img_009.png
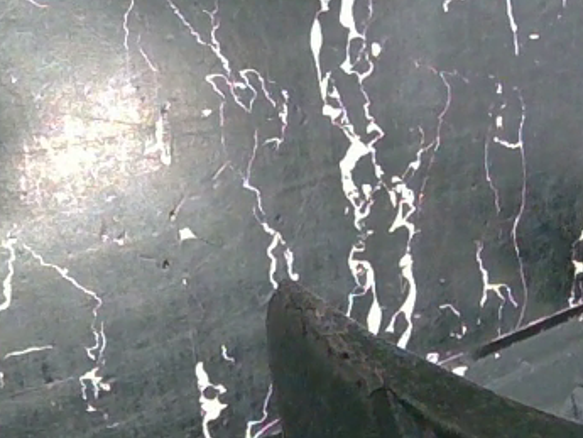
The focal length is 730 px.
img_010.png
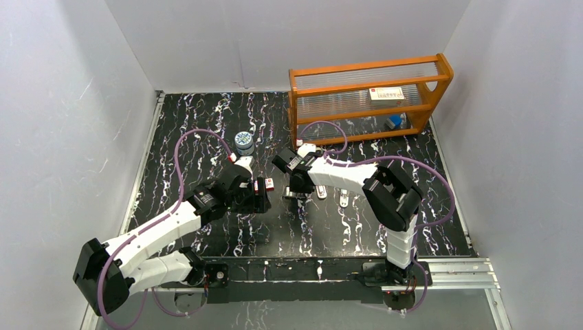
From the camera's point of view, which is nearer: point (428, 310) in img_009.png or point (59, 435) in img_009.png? Point (59, 435) in img_009.png.
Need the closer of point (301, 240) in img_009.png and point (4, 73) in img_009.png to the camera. Point (4, 73) in img_009.png.
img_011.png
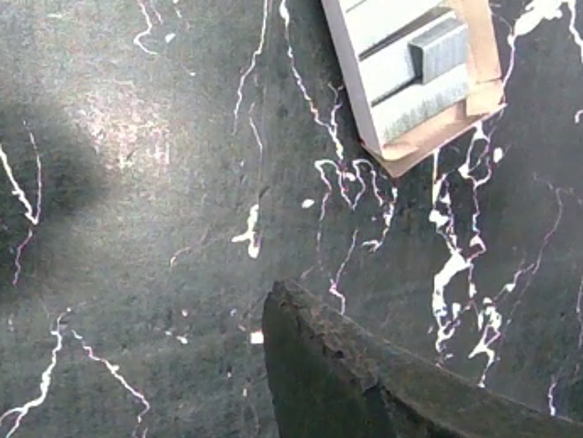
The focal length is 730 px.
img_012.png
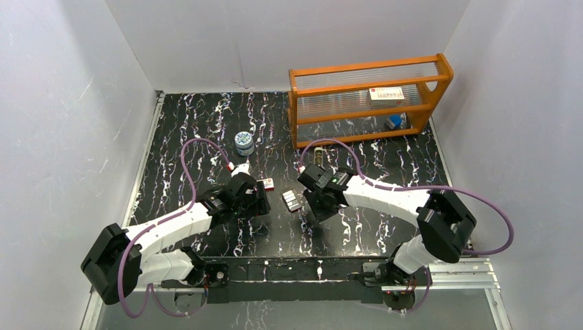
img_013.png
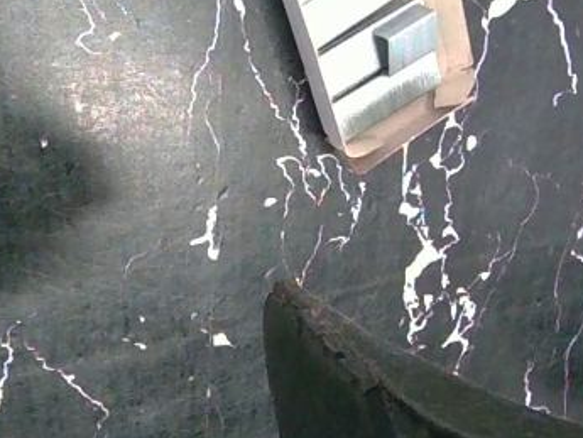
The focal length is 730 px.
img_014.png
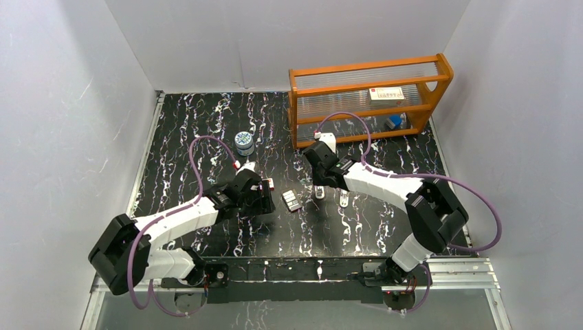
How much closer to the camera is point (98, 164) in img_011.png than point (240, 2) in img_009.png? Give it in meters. 0.070 metres.
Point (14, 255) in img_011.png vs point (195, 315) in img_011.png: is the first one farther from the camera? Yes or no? No.
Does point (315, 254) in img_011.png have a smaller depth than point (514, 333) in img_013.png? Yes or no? Yes.
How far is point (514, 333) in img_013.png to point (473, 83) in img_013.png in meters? 0.112 metres.
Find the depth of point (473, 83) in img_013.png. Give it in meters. 0.219 metres.
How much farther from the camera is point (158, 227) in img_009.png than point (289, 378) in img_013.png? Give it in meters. 0.123 metres.
